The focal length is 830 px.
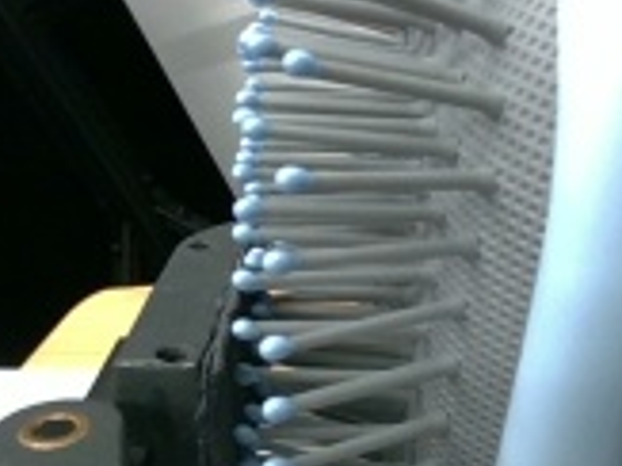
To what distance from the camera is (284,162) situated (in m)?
0.083

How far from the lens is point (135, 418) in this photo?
0.247ft

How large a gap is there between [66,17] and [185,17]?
0.943 feet

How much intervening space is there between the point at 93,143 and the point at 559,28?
4.682ft

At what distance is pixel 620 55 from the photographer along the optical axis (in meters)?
0.061

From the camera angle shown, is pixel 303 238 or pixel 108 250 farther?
pixel 108 250

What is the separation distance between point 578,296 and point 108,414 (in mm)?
41

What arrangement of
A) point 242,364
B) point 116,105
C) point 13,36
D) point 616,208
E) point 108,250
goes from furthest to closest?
point 108,250 > point 116,105 > point 13,36 > point 242,364 > point 616,208

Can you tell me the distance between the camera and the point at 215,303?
0.281 ft

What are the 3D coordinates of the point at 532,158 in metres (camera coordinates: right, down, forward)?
(0.018, -0.006, 0.067)

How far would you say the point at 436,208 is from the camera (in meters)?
0.079

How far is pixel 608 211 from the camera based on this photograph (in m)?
0.062

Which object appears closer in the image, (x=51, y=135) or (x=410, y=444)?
(x=410, y=444)

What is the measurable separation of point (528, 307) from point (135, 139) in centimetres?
146.5

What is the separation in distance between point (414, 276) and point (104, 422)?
0.100 feet

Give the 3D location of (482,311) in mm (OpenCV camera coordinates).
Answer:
(15, 7, 72)

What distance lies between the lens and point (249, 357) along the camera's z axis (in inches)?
3.32

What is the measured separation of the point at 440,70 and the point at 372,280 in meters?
0.021

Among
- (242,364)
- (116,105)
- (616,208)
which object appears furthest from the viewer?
(116,105)

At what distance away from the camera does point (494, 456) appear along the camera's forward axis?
7.1cm

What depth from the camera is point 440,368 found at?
0.247ft

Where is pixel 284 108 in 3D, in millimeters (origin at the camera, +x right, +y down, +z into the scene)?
(-3, -12, 83)

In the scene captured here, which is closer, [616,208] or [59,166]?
[616,208]
